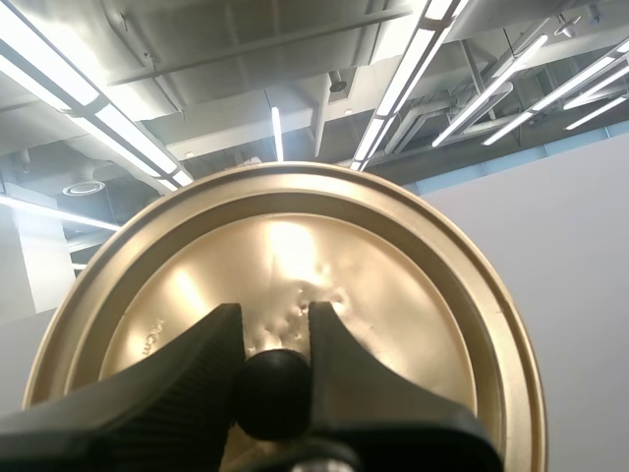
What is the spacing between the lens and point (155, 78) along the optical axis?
212.4 cm

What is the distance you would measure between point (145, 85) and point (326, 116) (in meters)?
2.623

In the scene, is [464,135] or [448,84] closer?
[448,84]

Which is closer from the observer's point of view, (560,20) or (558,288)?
(558,288)

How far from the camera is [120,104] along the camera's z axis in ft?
7.507

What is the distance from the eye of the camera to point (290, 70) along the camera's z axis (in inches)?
96.21

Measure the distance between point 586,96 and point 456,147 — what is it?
5.361ft

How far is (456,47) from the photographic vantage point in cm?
428.8

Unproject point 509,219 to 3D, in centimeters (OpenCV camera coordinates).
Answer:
(25.2, -2.0, 51.0)

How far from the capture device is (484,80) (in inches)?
170.19

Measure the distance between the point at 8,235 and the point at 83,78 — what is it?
8.275 ft

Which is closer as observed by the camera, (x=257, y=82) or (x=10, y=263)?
(x=257, y=82)

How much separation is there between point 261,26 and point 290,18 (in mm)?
151

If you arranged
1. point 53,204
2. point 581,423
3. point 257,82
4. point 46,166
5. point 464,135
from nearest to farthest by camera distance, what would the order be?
1. point 581,423
2. point 257,82
3. point 46,166
4. point 53,204
5. point 464,135

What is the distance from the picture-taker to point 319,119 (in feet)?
14.033

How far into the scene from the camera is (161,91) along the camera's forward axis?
2.300 meters

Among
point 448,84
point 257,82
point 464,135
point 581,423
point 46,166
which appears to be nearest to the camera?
point 581,423

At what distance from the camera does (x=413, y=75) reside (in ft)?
8.703

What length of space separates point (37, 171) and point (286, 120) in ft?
7.828

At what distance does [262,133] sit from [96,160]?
1.651 meters

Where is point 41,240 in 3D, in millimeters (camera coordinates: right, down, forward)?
(-2760, 55, 3732)

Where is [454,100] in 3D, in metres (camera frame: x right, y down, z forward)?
(1.655, -1.668, 4.729)

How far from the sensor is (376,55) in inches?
100.48
